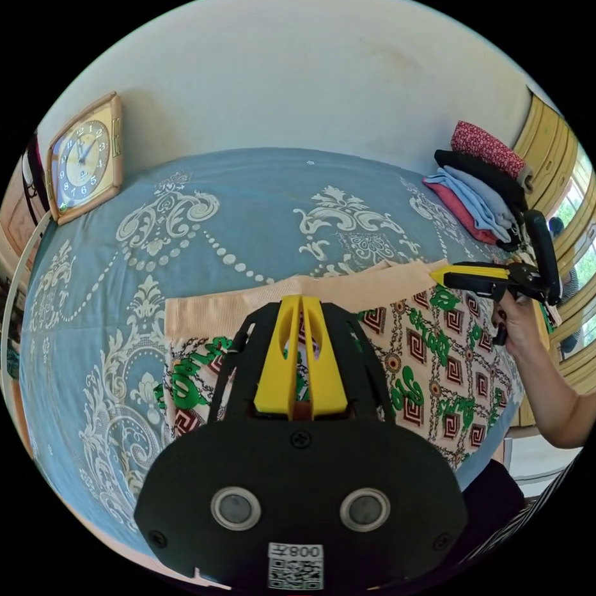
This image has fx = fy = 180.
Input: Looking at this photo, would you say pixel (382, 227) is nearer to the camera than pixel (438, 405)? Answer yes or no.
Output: No.
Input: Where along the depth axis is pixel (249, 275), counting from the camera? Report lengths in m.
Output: Approximately 0.23 meters.
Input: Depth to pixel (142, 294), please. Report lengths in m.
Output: Approximately 0.20 meters.
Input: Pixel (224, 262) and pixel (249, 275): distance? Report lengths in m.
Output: Approximately 0.04 meters.
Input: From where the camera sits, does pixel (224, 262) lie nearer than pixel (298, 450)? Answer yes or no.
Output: No.
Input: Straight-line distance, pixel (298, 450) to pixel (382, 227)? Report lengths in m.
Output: Approximately 0.39 meters.
